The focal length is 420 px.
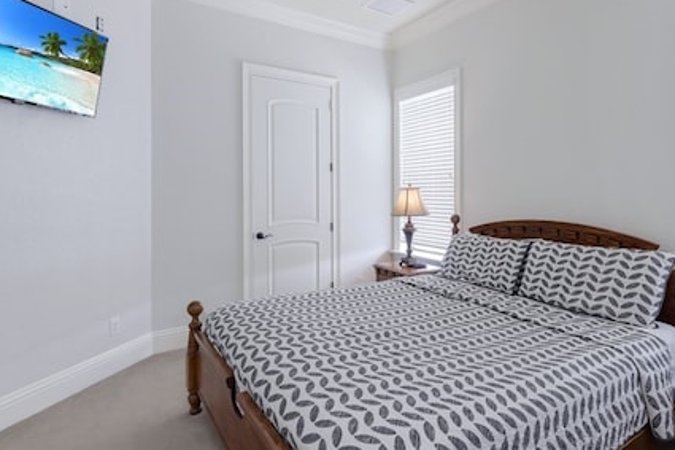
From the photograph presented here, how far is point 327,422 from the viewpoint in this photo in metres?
1.30

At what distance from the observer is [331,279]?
4371 millimetres

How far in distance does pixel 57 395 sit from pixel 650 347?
341 cm

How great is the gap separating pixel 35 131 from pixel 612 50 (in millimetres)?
3591

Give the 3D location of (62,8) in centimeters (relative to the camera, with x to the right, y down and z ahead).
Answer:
(-169, -138, 291)

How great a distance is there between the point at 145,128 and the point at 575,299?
11.0 ft

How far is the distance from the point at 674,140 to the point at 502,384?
1821 mm

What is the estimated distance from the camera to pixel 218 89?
379 cm

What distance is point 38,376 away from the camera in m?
2.90

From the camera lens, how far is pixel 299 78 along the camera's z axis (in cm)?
407

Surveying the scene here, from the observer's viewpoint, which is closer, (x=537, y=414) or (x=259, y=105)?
(x=537, y=414)

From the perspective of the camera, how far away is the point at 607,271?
2106mm

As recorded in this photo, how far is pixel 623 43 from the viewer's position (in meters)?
2.30

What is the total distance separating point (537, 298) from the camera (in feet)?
7.80

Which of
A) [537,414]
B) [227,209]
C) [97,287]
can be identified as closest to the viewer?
[537,414]

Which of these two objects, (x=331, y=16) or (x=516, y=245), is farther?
(x=331, y=16)

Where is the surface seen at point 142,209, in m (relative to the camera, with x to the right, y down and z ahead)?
(-1.47, -0.14, 3.56)

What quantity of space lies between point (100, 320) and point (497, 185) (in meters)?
3.12

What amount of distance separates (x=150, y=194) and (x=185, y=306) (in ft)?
3.15

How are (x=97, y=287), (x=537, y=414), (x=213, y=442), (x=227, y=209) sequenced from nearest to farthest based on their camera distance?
1. (x=537, y=414)
2. (x=213, y=442)
3. (x=97, y=287)
4. (x=227, y=209)

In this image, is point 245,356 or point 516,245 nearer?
point 245,356

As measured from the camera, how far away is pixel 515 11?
3019 mm

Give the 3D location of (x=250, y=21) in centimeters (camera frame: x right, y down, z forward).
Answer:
(-75, -184, 387)
